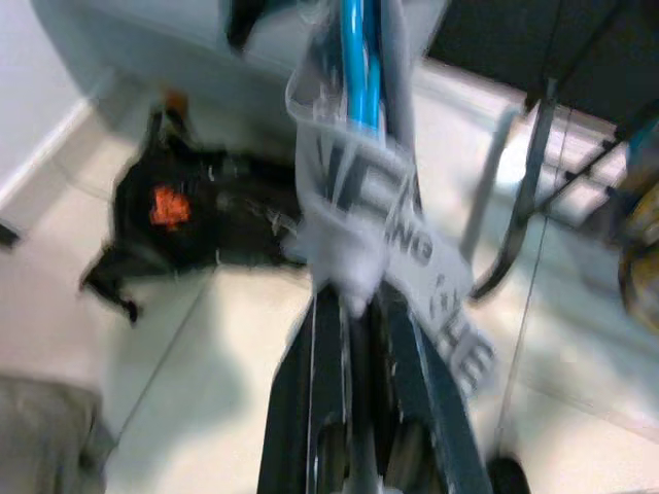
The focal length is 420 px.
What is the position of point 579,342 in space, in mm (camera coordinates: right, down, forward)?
(491, 189, 819)

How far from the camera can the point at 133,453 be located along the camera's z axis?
2.273 ft

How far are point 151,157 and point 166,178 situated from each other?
0.061m

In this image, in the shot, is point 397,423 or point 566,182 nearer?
point 397,423

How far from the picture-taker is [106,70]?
845mm

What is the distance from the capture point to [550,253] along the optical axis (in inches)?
35.09

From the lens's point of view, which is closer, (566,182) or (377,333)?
(377,333)

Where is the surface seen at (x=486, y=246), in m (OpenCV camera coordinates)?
(0.330, 0.000, 0.884)

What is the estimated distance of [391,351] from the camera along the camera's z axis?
7.3cm

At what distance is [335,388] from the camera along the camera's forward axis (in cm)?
6.8

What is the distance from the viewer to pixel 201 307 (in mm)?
812

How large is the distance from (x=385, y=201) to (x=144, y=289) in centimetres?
82.1

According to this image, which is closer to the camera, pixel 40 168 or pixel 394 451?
pixel 394 451

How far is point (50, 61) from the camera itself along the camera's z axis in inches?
28.76

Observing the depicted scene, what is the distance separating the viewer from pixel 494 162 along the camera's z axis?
3.197 feet

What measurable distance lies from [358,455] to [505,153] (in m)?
1.029

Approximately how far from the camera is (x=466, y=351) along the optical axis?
14.8cm

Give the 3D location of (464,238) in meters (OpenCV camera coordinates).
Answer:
(0.285, -0.018, 0.889)

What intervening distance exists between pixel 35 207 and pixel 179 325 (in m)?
0.367

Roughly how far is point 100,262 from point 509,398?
785 millimetres

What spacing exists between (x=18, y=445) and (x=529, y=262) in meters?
0.896
